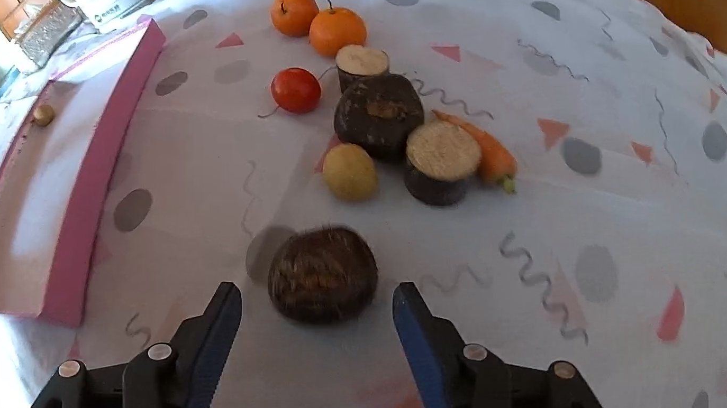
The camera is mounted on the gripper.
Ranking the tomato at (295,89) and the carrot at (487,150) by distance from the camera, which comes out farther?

the tomato

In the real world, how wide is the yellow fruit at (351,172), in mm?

26 mm

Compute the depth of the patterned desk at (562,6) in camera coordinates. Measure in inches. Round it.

7 in

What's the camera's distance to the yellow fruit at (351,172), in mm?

147 mm

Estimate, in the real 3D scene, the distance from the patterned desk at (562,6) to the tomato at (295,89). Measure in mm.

259 mm

